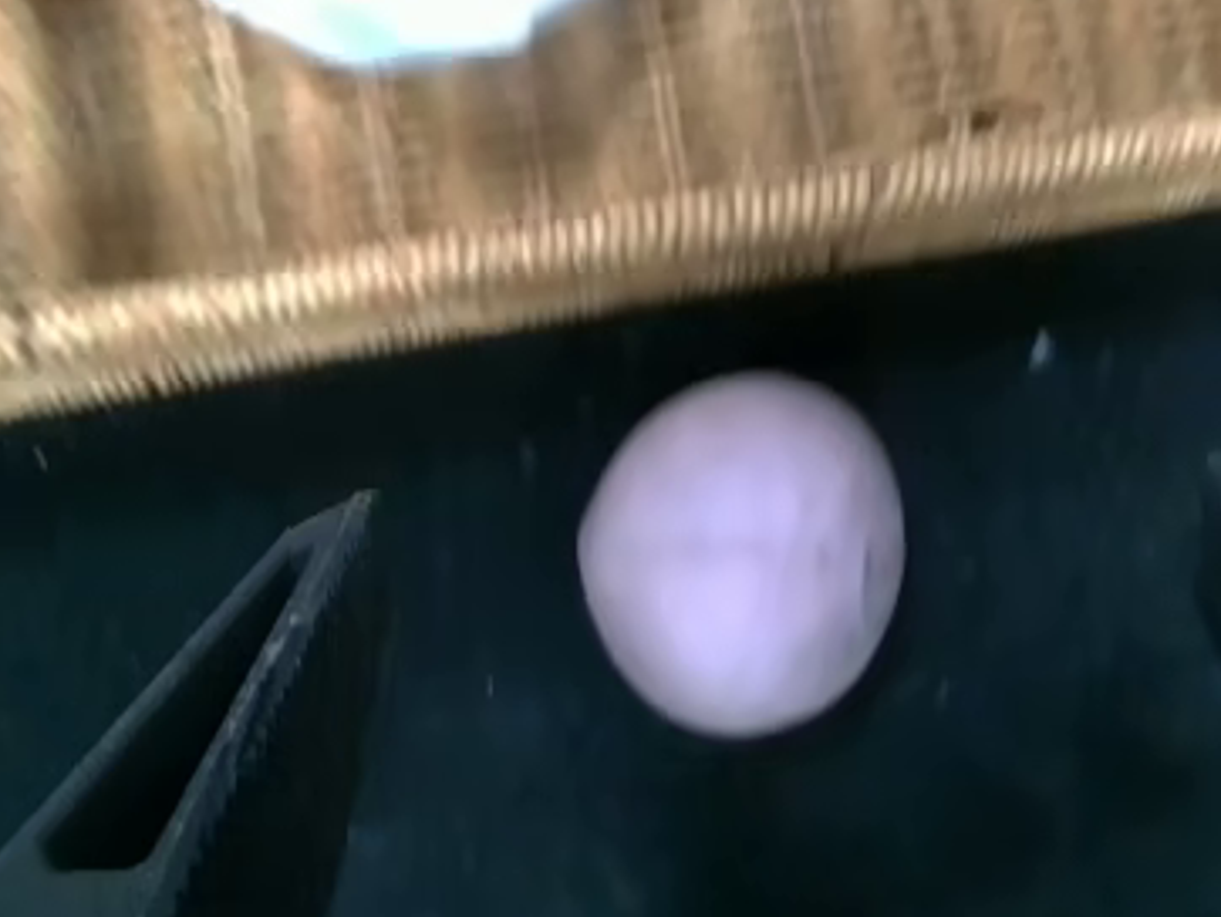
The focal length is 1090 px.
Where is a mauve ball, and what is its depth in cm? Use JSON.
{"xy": [740, 527], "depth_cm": 19.5}
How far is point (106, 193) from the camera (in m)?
0.220
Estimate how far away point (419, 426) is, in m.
0.236
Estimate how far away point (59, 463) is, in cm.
22.9
